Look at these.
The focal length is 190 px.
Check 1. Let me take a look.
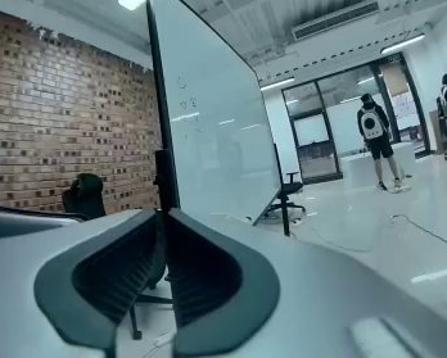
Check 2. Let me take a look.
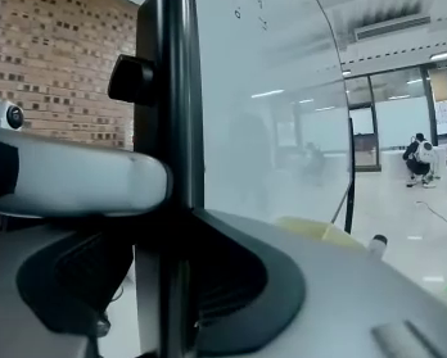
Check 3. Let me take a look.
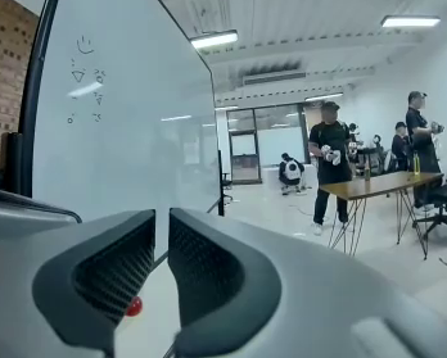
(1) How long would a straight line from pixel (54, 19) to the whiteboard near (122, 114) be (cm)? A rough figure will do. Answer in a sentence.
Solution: distance from pixel (54, 19) to the whiteboard near (122, 114) is roughly 22 centimeters
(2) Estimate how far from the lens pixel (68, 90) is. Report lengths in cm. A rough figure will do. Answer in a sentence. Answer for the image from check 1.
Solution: Relative to the camera, pixel (68, 90) sits at a depth of 104 centimeters.
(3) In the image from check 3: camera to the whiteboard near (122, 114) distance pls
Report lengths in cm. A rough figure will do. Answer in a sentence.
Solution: The camera depth at the whiteboard near (122, 114) is 34 centimeters.
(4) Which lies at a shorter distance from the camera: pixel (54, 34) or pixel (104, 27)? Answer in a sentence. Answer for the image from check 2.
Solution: Of pixel (104, 27) and pixel (54, 34), the one nearer the lens is pixel (54, 34).
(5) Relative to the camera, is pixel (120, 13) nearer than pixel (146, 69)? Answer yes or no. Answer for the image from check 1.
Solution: yes
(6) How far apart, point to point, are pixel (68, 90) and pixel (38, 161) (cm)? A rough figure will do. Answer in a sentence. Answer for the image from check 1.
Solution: A string stretched from pixel (68, 90) to pixel (38, 161) would measure 60 centimeters.
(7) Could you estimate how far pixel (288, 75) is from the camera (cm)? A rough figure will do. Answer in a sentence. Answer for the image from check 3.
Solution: Pixel (288, 75) appears at a camera distance of 333 centimeters.
